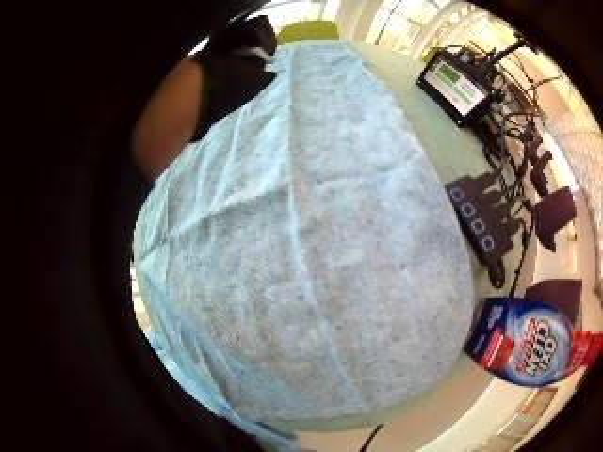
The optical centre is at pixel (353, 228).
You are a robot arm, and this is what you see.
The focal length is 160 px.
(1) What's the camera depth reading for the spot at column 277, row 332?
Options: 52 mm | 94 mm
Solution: 94 mm
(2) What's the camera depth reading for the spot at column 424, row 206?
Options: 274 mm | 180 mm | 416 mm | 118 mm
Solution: 118 mm
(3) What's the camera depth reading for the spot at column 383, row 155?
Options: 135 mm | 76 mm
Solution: 135 mm
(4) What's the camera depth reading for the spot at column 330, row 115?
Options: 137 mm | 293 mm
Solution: 137 mm
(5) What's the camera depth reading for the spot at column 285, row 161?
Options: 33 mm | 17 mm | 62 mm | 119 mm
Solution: 119 mm
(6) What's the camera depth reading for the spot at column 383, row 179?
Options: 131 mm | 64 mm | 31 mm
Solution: 131 mm
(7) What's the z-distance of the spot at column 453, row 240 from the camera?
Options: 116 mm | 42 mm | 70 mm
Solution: 116 mm
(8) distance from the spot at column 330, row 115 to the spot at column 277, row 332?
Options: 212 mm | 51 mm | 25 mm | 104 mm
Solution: 212 mm
